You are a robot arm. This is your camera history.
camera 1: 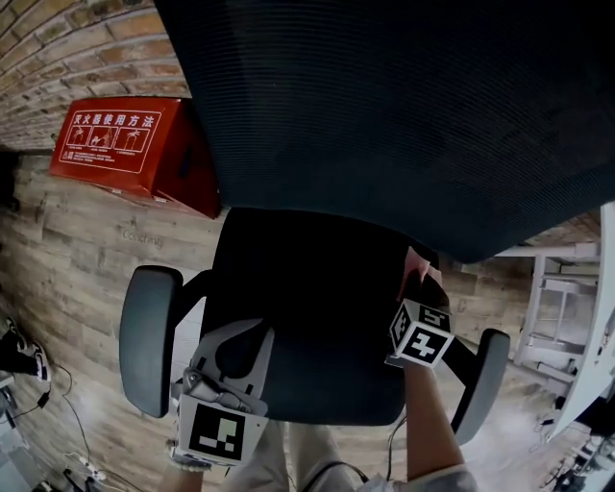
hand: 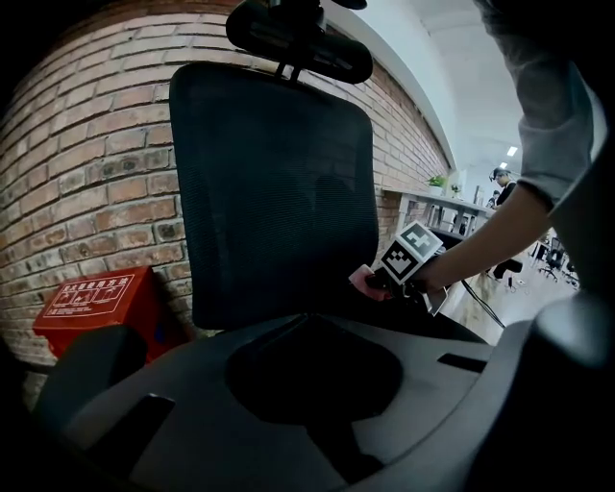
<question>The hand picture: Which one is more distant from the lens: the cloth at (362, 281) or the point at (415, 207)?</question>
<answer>point at (415, 207)</answer>
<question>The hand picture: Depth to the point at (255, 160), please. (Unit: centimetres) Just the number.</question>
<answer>22.7</answer>
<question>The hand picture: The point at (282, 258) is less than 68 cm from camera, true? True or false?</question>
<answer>true</answer>
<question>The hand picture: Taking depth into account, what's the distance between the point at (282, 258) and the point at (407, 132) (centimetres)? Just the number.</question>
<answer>119.0</answer>
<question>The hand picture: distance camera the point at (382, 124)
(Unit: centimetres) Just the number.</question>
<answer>58.7</answer>
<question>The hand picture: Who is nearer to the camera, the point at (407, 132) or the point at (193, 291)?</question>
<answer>point at (193, 291)</answer>
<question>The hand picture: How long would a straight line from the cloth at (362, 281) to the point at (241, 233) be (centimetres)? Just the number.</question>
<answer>31.9</answer>
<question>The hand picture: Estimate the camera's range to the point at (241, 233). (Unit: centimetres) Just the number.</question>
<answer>22.9</answer>
